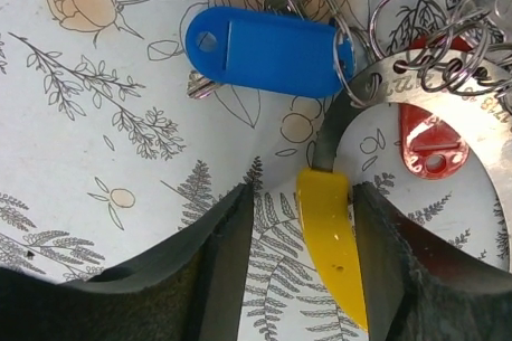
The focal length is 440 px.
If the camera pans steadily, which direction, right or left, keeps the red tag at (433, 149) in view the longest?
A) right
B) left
A

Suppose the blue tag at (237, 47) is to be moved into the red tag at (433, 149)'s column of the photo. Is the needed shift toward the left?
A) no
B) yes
A

